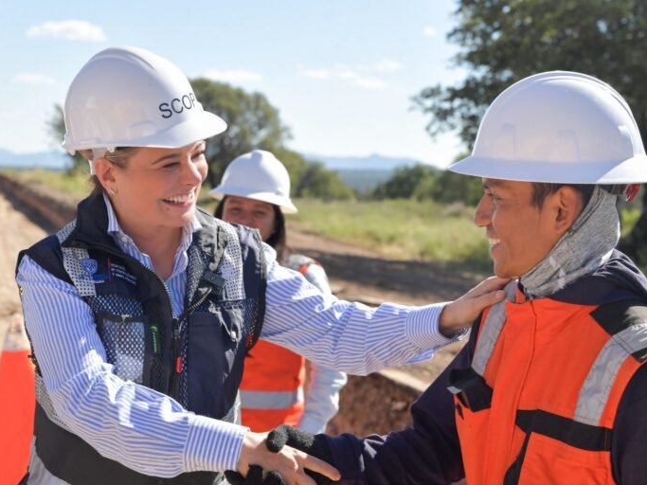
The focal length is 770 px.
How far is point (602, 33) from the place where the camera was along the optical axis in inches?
619

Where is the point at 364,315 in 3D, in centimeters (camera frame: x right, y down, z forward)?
(14, 26, 273)

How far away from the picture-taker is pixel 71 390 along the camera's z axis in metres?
2.08

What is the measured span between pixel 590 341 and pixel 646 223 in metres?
16.4

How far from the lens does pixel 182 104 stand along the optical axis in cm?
248

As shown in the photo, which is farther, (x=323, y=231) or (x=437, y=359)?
(x=323, y=231)

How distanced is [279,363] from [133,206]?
5.03 feet

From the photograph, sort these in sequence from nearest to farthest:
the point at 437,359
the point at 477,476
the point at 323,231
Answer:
the point at 477,476 → the point at 437,359 → the point at 323,231

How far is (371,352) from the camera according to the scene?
268 cm

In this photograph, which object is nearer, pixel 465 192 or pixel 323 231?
pixel 323 231

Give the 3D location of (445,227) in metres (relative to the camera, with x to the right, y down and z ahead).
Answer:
(3.81, -0.46, 24.06)

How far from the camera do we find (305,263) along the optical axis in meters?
3.77

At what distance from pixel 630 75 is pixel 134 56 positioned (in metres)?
14.8

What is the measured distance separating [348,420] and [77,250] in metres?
4.46

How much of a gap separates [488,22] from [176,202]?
16.3 meters

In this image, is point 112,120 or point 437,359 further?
point 437,359

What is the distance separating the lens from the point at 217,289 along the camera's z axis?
94.5 inches

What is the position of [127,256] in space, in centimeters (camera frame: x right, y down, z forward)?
(-58, 4, 226)

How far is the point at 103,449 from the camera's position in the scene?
6.83 feet

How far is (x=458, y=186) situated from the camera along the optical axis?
51.2 metres

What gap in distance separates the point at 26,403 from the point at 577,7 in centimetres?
1451

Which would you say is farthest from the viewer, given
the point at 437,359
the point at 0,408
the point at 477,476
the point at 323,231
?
the point at 323,231

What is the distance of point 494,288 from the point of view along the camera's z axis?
2.50m
